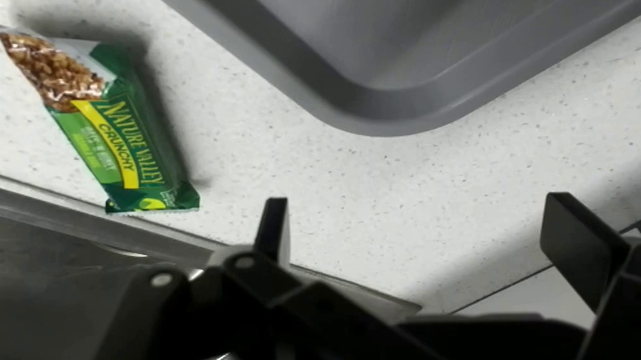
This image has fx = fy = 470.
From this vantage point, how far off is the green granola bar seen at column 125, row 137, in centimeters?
22.9 centimeters
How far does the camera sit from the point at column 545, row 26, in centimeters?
21.0 centimeters
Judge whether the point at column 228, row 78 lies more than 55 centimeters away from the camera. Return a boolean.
False
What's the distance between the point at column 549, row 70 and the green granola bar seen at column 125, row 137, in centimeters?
21.7 centimeters
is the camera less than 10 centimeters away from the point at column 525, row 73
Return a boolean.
False
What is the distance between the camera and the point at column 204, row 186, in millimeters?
299 millimeters
